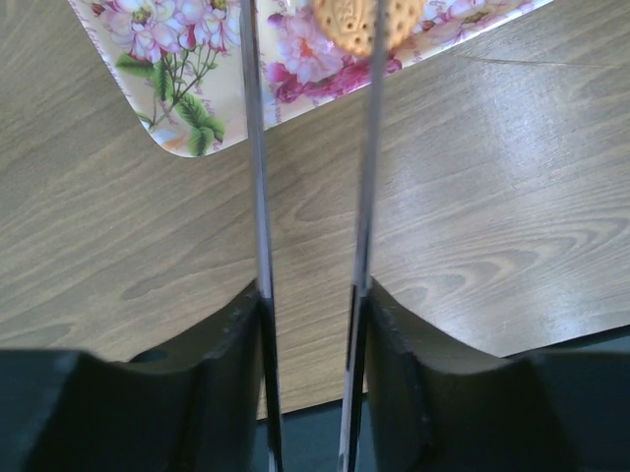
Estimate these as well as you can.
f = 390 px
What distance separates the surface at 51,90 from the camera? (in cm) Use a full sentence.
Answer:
From where the picture was taken, the surface at 51,90 is about 20 cm away.
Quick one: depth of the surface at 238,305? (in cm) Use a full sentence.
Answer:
The surface at 238,305 lies at roughly 11 cm from the camera.
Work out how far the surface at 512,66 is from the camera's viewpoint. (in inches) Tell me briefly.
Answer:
The depth of the surface at 512,66 is 7 in.
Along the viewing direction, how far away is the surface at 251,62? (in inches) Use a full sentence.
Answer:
The z-distance from the camera to the surface at 251,62 is 7 in.
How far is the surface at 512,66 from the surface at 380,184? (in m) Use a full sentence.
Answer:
The actual distance between the surface at 512,66 and the surface at 380,184 is close to 0.08 m.
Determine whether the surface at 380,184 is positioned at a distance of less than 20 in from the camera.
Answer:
Yes.
